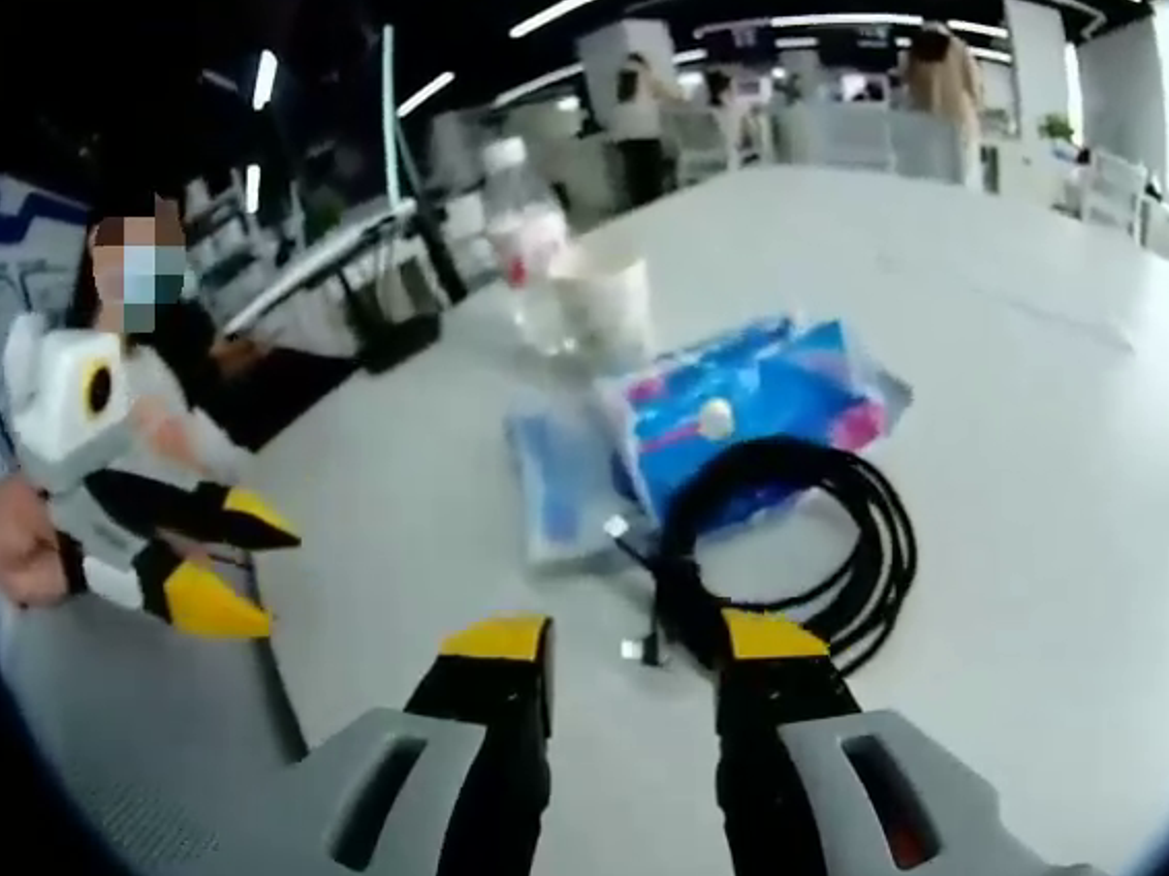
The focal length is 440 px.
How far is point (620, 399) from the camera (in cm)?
21.0
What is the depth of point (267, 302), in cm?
34.1
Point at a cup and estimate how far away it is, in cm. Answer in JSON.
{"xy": [602, 286], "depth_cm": 25.1}
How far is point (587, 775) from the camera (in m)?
0.12
